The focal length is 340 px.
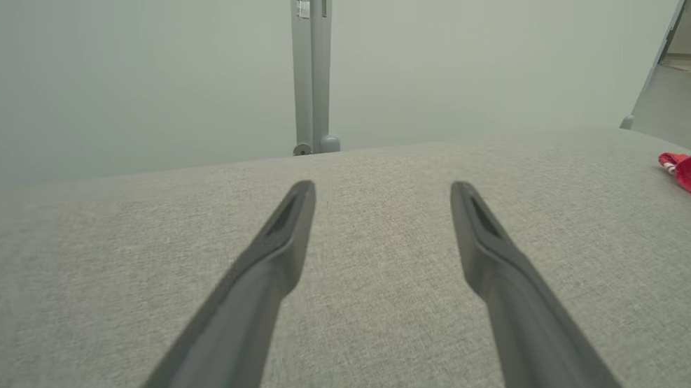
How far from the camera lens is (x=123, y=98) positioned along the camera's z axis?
55.5cm

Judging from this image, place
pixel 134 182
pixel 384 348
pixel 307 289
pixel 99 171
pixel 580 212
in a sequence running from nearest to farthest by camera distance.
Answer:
pixel 384 348
pixel 307 289
pixel 580 212
pixel 134 182
pixel 99 171

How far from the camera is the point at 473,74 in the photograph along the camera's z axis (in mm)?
735

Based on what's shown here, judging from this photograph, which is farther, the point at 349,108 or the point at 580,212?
the point at 349,108

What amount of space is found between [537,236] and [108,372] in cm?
26.5

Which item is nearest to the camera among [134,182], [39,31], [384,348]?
[384,348]

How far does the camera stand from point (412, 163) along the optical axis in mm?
349

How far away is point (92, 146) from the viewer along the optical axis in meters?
0.58

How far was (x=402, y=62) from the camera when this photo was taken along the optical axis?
0.67 meters

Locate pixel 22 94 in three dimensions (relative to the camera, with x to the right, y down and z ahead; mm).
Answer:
(-477, -146, 509)

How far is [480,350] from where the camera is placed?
0.17 m

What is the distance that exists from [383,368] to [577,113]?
39.94 inches

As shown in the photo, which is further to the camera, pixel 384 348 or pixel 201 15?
pixel 201 15

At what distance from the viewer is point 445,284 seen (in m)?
0.20

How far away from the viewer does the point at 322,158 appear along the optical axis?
360 millimetres

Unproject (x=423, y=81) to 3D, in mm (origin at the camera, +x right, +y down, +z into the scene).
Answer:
(168, -242, 710)

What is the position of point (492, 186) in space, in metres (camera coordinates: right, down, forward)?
(0.136, -0.007, 0.306)

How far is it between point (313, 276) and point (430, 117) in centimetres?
63.5

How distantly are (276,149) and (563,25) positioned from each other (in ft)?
2.34

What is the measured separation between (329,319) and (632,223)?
26.2cm

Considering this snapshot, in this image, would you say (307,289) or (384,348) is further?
(307,289)

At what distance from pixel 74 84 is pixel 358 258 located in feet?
1.82

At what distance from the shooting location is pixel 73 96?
53.2 cm
